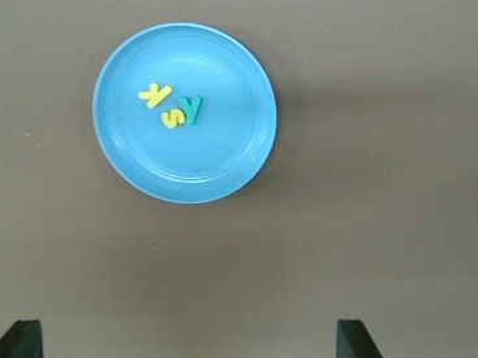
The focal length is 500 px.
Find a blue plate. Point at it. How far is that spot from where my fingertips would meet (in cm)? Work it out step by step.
Where the fingertips would meet: at (191, 330), depth ≈ 16.4 cm
Blue plate: at (220, 104), depth ≈ 54.5 cm
Forward = object depth - fingertip depth = 54.5 - 16.4 = 38.1 cm
Right of the fingertips ≈ 0.8 cm
Down from the fingertips ≈ -10.3 cm
Distance = √(forward² + right² + down²) = √(38.1² + 0.8² + (-10.3)²) = 39.5 cm
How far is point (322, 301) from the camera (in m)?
0.606
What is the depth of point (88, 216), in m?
0.604
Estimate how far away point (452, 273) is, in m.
0.580
